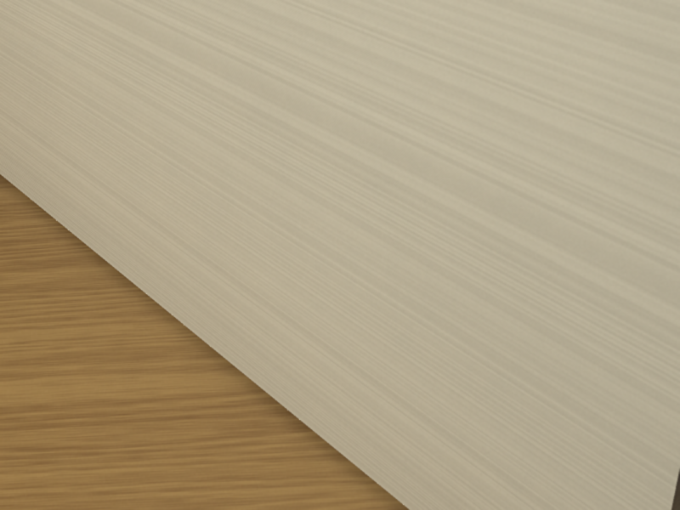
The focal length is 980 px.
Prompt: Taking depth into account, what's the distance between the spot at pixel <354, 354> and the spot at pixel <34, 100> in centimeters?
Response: 14.7 cm

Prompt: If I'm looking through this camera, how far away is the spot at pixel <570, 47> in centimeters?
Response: 13.0 cm

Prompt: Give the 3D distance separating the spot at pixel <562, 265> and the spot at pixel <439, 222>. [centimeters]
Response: 2.7 cm

